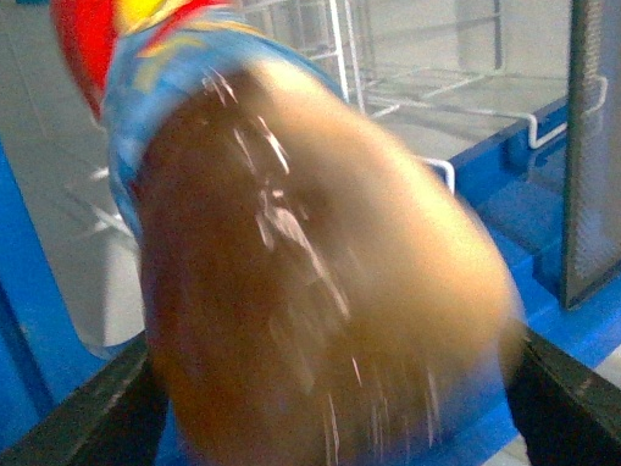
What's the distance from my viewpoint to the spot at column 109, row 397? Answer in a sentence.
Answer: I'd estimate 2.9 inches.
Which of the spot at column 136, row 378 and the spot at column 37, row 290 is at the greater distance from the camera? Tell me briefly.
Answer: Looks like the spot at column 37, row 290.
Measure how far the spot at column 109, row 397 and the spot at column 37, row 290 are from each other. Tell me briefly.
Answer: About 2.4 inches apart.
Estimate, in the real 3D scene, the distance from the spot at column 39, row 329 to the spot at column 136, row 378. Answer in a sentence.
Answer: It comes to 2.4 inches.
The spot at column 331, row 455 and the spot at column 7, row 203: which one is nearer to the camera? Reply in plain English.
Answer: The spot at column 331, row 455, by the look of it.
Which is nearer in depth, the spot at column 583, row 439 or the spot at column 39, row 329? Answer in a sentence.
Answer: It looks like the spot at column 583, row 439 is nearer.
